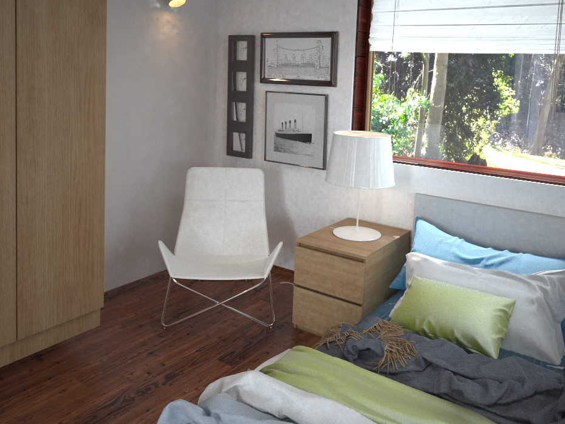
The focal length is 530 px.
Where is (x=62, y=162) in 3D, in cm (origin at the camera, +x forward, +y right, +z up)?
(243, -100, 23)

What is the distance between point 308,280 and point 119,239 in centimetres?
132

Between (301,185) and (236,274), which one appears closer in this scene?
(236,274)

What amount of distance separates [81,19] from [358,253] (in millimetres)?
1777

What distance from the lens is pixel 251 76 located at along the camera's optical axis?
12.2ft

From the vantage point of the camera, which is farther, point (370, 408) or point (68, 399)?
point (68, 399)

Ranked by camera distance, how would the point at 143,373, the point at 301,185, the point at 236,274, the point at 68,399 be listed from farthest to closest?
the point at 301,185, the point at 236,274, the point at 143,373, the point at 68,399

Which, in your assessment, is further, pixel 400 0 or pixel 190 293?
pixel 190 293

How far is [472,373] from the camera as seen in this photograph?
6.30 feet

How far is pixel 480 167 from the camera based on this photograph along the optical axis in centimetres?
309

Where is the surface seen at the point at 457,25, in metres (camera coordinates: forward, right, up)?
(2.94, 1.02, 1.08)

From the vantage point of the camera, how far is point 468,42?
2919 mm

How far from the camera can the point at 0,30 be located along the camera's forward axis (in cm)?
206

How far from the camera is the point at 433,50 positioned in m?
3.06

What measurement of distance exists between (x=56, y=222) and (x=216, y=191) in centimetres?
119

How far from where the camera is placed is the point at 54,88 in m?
2.31

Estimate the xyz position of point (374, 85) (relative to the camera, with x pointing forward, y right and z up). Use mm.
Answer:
(3373, 602, 820)

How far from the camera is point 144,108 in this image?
347 centimetres

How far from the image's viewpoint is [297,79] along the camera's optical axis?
351cm

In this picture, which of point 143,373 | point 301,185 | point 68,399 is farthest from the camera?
point 301,185

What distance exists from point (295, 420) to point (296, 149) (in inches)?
83.9

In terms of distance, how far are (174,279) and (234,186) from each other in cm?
81

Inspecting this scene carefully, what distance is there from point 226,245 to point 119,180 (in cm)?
81
